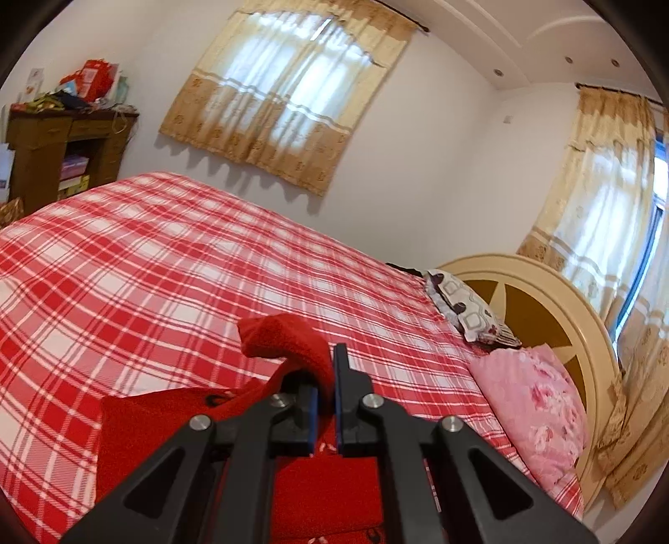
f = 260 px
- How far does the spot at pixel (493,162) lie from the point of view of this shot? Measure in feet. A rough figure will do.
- 5 ft
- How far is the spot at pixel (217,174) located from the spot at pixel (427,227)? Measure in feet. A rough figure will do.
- 6 ft
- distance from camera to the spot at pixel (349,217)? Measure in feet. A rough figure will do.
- 7 ft
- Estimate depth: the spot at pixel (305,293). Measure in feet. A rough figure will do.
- 2 ft
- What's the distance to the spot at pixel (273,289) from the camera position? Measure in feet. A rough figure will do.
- 2 ft
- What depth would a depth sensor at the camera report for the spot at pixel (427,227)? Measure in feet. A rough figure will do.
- 7 ft
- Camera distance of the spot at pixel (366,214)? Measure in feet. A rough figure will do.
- 7 ft
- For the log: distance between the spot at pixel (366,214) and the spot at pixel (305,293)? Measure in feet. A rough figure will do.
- 5 ft
